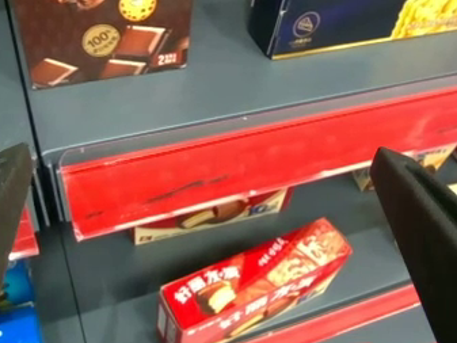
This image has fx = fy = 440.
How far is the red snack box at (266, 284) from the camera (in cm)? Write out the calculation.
Real span ≈ 23.8 cm
Endpoints: (159, 330), (350, 249)
Apparent span = sqrt((350 - 159)^2 + (330 - 249)^2) = 207 px
Distance from the camera = focal length * real span / apparent span = 440 * 23.8 / 207 = 50.6 cm
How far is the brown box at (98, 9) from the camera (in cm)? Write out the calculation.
Real span ≈ 8.0 cm
Endpoints: (12, 9), (190, 9)
Apparent span = 190 - 12 = 178 px
Distance from the camera = focal length * real span / apparent span = 440 * 8.0 / 178 = 19.8 cm
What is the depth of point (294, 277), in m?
0.489
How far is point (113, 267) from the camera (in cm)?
58.7
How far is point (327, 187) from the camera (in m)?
0.686
